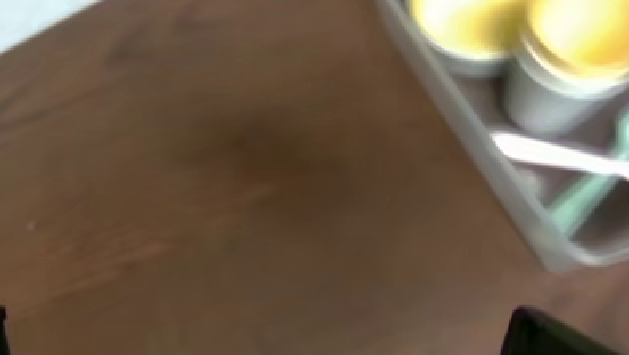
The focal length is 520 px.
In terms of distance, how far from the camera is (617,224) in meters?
0.446

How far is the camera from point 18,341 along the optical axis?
0.482 meters

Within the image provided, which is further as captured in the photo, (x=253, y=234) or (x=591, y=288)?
(x=253, y=234)

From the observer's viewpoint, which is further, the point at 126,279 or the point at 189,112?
the point at 189,112

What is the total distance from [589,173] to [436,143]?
123 mm

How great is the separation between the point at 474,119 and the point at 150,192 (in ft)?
1.043

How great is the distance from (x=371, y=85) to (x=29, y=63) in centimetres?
42.7

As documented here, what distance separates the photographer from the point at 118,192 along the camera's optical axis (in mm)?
524

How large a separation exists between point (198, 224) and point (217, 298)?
7.4 cm

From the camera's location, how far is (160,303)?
0.477 m

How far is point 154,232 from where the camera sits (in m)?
0.503

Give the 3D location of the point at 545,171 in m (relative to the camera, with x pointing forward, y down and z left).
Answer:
(0.467, -0.006, -0.193)

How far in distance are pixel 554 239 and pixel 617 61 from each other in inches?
5.82

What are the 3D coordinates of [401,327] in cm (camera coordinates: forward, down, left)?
(44.2, 12.1, -6.9)

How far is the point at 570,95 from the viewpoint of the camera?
1.303 feet

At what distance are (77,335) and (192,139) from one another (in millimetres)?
221

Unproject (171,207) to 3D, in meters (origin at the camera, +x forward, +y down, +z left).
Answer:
(0.509, 0.030, 0.144)

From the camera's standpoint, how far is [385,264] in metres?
0.462

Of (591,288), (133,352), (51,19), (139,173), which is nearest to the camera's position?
(591,288)

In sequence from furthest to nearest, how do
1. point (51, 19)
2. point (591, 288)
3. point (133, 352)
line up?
point (51, 19), point (133, 352), point (591, 288)

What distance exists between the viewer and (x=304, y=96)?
532 millimetres

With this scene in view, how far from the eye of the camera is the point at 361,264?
46.4 cm
